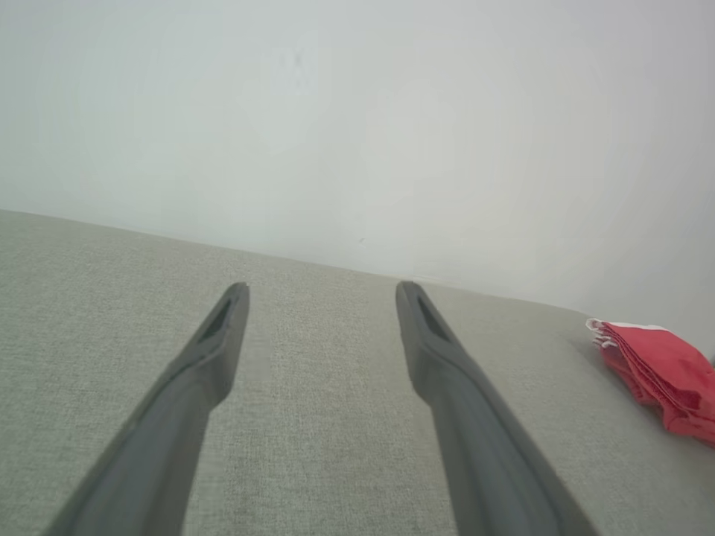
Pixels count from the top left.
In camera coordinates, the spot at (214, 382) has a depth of 3.0 inches.
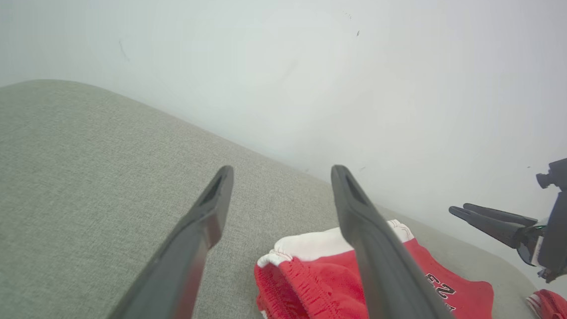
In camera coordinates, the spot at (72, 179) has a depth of 8.1 inches.
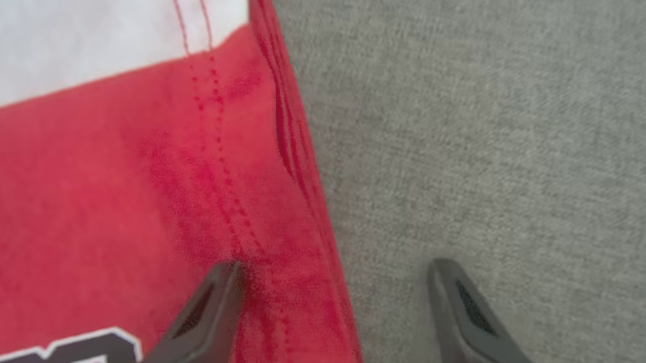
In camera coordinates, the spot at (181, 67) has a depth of 5.0 inches.
